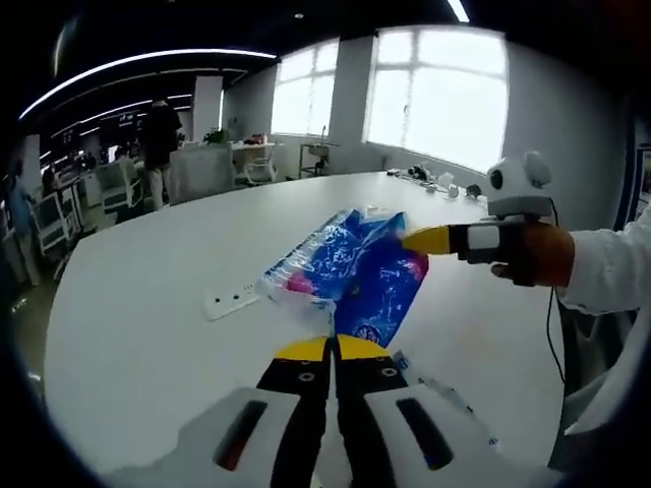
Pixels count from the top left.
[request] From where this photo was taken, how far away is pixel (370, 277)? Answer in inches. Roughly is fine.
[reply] 7
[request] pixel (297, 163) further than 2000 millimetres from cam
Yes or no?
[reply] yes
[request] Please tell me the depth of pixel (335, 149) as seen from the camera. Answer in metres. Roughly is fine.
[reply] 2.96
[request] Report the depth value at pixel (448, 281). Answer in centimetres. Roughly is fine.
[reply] 41
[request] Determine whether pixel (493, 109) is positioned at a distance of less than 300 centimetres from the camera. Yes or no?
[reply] yes
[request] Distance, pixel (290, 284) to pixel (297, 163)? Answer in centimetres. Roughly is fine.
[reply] 368
